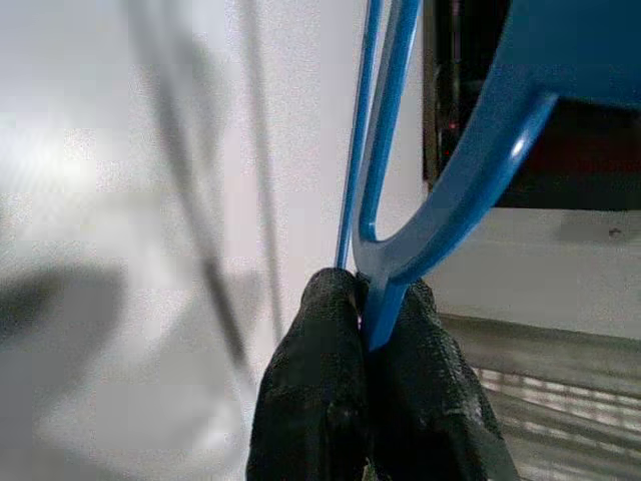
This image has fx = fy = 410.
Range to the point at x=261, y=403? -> The depth is 6.4 centimetres.
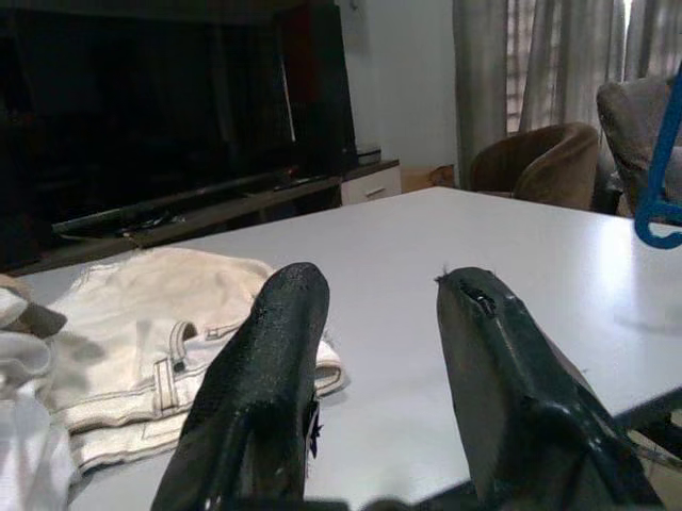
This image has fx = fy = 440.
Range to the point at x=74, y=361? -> The depth is 32.7 centimetres.
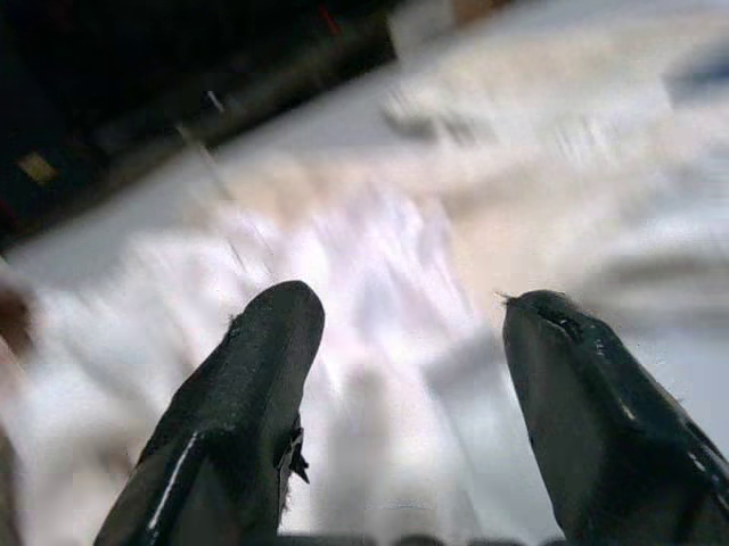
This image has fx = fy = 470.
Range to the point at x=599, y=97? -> The depth is 34.7 centimetres.
